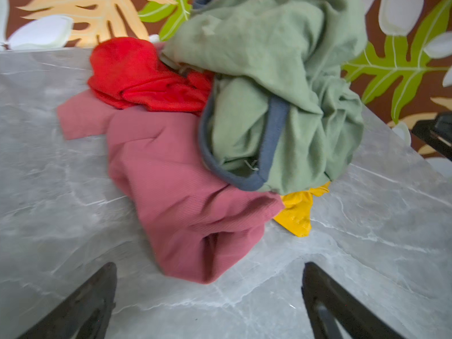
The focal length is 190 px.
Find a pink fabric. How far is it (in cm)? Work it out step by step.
Position in the image: (86, 115)
Opposite edges: (81, 92), (94, 135)
Size in pixels = sqrt((94 - 81)^2 + (135 - 92)^2) = 45 px
Physical size ≈ 6.8 cm
Distance = focal length * physical size / size in pixels = 190 * 6.8 / 45 = 28.7 cm
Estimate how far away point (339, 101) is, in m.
0.196
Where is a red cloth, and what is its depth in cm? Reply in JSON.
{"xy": [131, 79], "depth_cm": 25.6}
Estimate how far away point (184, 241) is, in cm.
18.8
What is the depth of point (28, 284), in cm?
17.6
